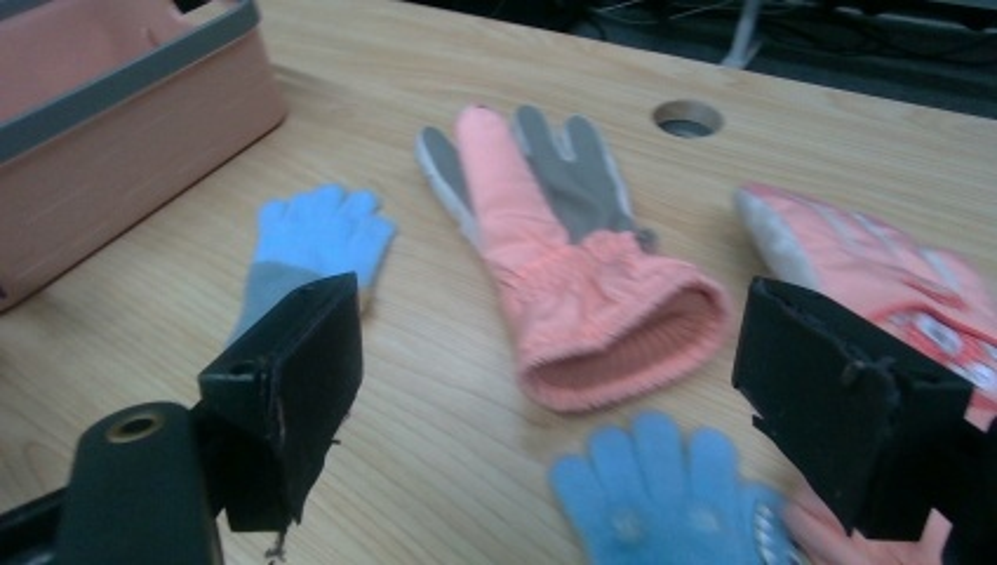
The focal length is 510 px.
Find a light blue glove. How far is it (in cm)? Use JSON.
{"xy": [328, 234], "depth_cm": 30.1}
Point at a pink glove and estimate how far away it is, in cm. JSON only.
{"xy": [617, 311], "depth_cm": 20.5}
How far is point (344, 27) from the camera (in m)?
0.51
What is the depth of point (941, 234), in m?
0.28
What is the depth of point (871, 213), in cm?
29.6
